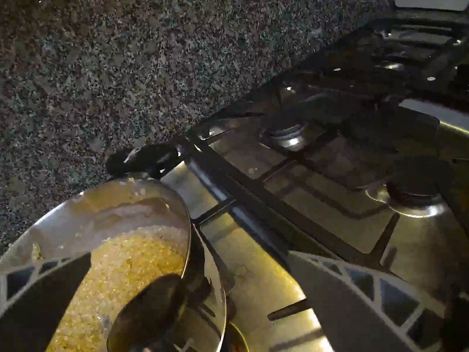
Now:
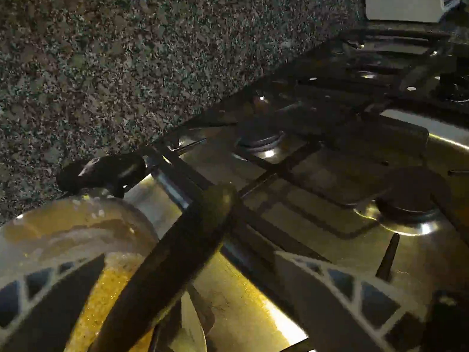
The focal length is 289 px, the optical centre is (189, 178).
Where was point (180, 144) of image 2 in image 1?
[210, 133]
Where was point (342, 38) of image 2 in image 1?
[369, 28]
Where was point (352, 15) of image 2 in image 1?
[380, 3]
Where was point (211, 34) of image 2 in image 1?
[239, 28]
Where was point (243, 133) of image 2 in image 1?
[269, 123]
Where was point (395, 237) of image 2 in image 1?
[396, 216]
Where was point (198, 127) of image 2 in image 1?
[227, 118]
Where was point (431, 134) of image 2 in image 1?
[445, 123]
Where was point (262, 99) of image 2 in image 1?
[289, 89]
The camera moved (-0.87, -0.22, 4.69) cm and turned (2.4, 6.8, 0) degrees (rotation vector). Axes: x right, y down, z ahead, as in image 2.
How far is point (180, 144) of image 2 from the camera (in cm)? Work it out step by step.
Same point in image 1: (210, 133)
Lens distortion: small
Corrected for the turn = (210, 133) rotated by (-2.4, -6.8, 0) degrees = (176, 145)
Parallax in x = 176 - 180 = -4 px, too small to triangulate
Estimated depth ~ 47.7 cm
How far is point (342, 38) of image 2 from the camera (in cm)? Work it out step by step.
Same point in image 1: (369, 28)
Lens distortion: too large to triangulate
Estimated depth ~ 61.7 cm
